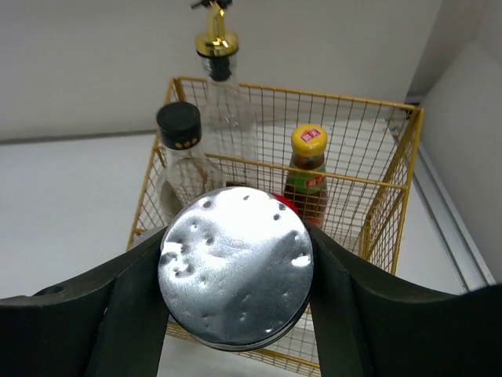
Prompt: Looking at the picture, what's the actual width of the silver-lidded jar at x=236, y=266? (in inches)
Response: 2 inches

